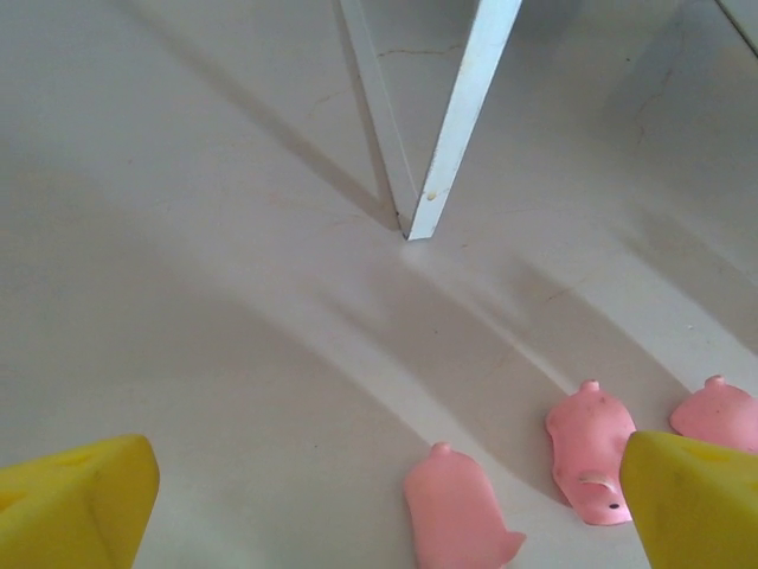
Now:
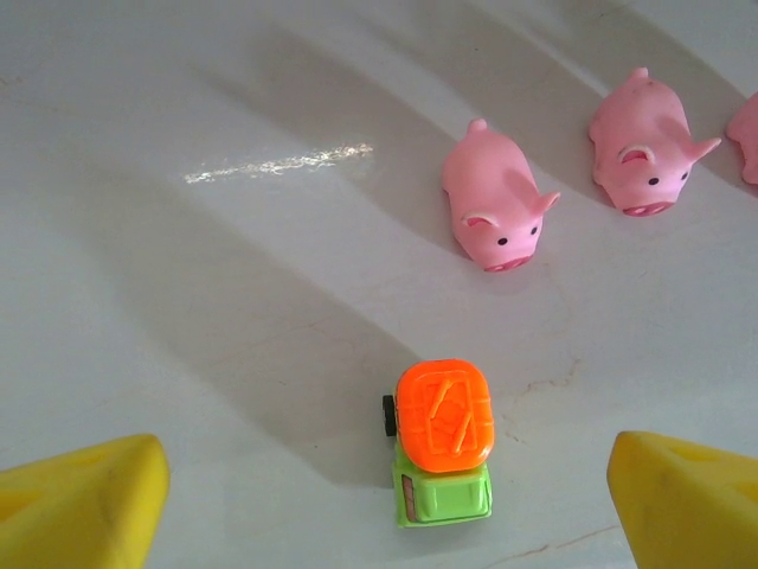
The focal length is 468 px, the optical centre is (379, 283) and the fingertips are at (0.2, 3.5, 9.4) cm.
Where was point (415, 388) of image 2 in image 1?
out of view
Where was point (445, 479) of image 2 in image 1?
out of view
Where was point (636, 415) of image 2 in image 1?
out of view
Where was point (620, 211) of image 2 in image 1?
[581, 519]
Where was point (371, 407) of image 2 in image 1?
out of view
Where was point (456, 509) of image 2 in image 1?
out of view
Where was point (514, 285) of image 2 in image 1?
out of view
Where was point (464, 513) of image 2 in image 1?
out of view
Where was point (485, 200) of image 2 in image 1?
[452, 545]
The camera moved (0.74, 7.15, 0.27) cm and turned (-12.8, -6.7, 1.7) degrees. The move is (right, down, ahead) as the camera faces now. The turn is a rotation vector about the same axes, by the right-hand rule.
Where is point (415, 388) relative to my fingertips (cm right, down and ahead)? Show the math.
In image 1: out of view, so can't triangulate
Depth by eye ≈ 12.4 cm
Right of the camera = (x - centre x) · depth / focal length = (415 - 379) · 12.4 / 468 = 1.0 cm
Down from the camera = (y - centre y) · depth / focal length = (388 - 283) · 12.4 / 468 = 2.8 cm
Offset = (right, down, depth) - fingertips = (1.0, 2.8, 12.4) - (0.2, 3.5, 9.4) = (0.8, -0.7, 3.0) cm
Between the fingers? no
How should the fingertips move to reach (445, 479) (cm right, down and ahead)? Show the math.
In image 1: out of view, so can't triangulate
Depth by eye ≈ 12.2 cm
Right of the camera = (x - centre x) · depth / focal length = (445 - 379) · 12.2 / 468 = 1.7 cm
Down from the camera = (y - centre y) · depth / focal length = (479 - 283) · 12.2 / 468 = 5.1 cm
Offset = (right, down, depth) - fingertips = (1.7, 5.1, 12.2) - (0.2, 3.5, 9.4) = (1.5, 1.6, 2.8) cm
Between the fingers? no
